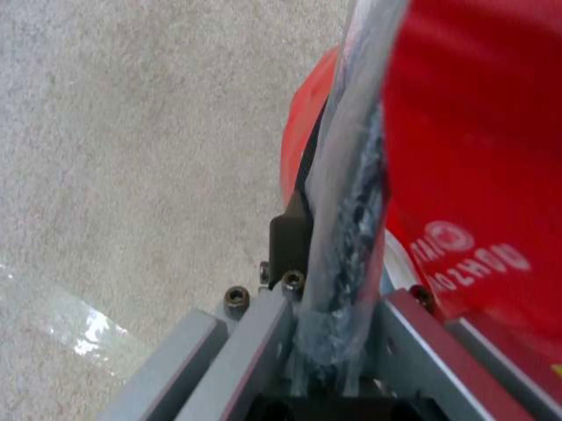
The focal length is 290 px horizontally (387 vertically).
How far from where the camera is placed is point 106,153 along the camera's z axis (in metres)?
0.378

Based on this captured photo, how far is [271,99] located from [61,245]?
322 millimetres

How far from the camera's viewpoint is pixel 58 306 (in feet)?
1.164

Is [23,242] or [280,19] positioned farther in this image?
[280,19]

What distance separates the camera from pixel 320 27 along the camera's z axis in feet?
1.530

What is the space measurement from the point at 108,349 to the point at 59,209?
14.9 cm

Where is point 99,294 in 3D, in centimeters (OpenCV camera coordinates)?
(-23.4, 8.2, 36.7)

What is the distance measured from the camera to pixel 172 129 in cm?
40.1

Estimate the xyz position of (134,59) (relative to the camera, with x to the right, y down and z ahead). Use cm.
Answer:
(-20.1, -15.7, 39.3)

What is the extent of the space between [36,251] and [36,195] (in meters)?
0.053

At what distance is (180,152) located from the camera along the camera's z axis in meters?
0.401

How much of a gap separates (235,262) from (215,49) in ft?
0.777

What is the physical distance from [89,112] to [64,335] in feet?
0.714

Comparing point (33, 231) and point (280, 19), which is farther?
point (280, 19)

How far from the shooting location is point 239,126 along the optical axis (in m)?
0.424

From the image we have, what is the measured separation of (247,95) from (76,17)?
0.237 metres

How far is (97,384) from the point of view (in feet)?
1.181

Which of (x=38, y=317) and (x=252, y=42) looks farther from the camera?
(x=252, y=42)

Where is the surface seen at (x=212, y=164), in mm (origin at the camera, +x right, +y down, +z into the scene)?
(-96, -49, 411)

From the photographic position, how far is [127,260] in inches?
14.86

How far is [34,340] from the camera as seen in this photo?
0.347 meters
